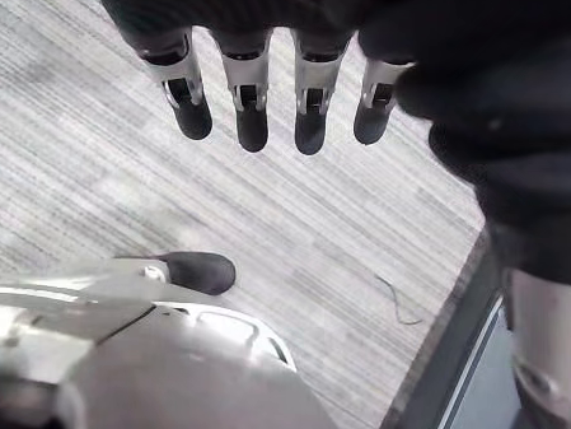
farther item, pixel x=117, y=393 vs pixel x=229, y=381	pixel x=229, y=381
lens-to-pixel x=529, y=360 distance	8.2 cm
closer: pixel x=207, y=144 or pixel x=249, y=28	pixel x=249, y=28
